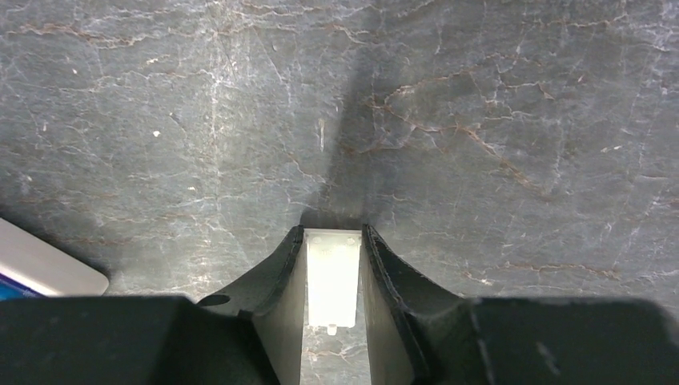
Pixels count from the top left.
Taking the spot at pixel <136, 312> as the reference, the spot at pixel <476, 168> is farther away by 10.7 cm.
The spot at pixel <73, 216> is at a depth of 15.6 cm.
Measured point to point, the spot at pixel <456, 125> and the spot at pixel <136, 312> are 12.4 cm apart.
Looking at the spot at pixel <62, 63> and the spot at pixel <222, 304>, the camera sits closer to the spot at pixel <222, 304>.
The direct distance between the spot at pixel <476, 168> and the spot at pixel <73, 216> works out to 17.8 cm.
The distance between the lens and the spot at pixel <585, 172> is 13.9 cm.
